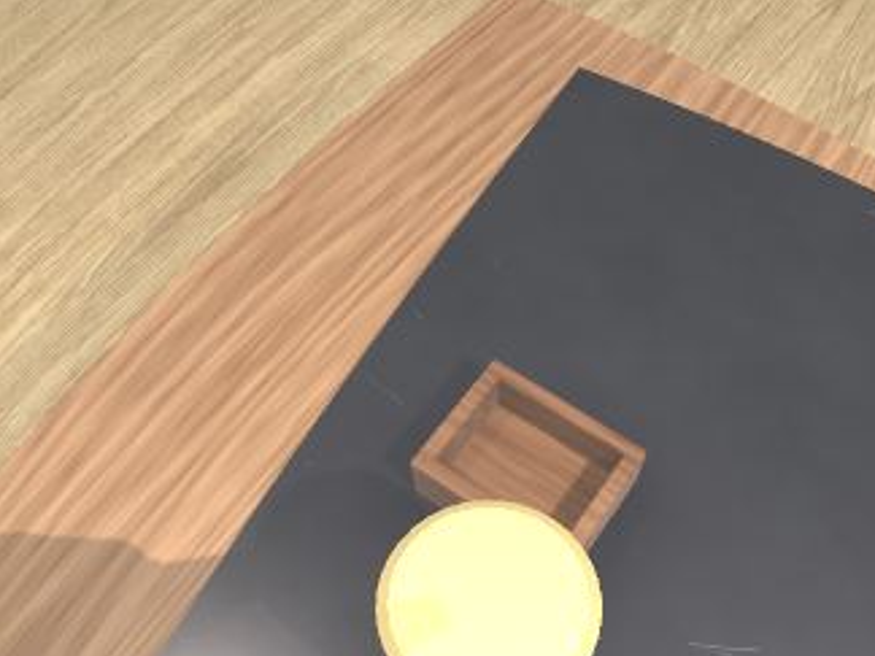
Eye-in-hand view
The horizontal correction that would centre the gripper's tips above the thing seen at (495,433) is 5.6 in.
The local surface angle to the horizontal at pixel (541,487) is 0 deg.
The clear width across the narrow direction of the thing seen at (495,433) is 1.9 in.
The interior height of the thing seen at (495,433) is 1.0 in.
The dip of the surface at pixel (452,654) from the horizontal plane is 0 deg.
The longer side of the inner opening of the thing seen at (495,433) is 2.5 in.
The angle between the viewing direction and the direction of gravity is 33 deg.
